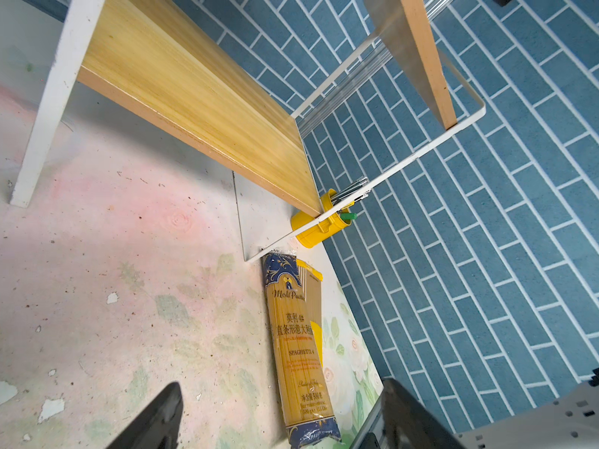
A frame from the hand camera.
> Taking depth into account, what's the distance between pixel x=8, y=190 and pixel x=456, y=301?
About 78.2 cm, straight-line.
> is the camera less than 100 cm away from pixel x=337, y=360
Yes
> distance camera pixel x=456, y=301
That's 61.3 cm.
